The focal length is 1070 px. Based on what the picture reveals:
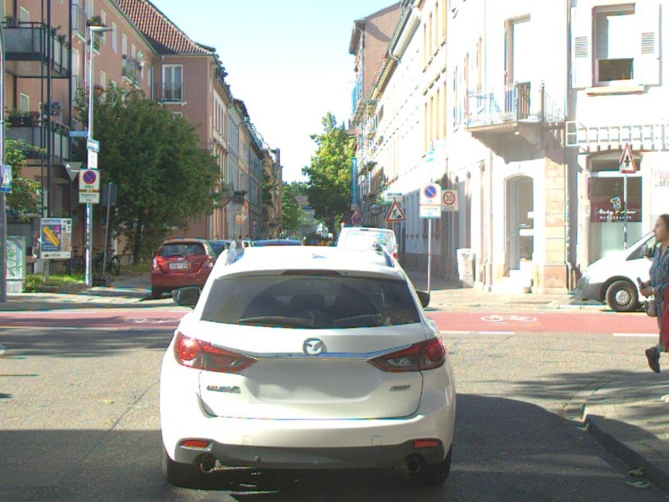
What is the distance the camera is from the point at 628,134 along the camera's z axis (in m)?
27.0

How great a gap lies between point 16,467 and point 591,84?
22.5m

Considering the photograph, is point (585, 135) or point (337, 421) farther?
point (585, 135)

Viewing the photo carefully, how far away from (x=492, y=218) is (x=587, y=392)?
18.9m

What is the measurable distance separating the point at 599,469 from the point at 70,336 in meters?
10.1

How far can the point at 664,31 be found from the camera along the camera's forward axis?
2661 cm

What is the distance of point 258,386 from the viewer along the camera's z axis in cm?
579

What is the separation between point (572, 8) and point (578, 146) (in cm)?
338

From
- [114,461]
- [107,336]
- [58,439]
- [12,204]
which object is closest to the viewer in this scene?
[114,461]

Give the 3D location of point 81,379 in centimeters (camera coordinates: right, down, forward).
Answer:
(-268, 129, 1140)

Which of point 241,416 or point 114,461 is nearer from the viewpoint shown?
point 241,416

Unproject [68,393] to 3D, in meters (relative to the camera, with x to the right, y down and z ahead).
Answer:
(-2.54, 1.30, 10.31)

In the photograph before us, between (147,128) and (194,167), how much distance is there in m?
3.48

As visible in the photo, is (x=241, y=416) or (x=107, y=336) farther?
(x=107, y=336)

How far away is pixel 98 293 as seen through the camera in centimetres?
2911

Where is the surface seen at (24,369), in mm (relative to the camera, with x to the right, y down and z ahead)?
(-3463, 1262, 12062)

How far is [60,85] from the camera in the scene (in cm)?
4203

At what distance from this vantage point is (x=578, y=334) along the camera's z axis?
16.4m

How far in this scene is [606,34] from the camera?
89.6 ft

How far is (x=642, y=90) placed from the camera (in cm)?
2679

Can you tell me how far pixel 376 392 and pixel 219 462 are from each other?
92 centimetres

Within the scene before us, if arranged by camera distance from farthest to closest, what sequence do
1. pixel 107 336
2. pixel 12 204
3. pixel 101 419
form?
pixel 12 204 → pixel 107 336 → pixel 101 419

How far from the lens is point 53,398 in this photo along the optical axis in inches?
396
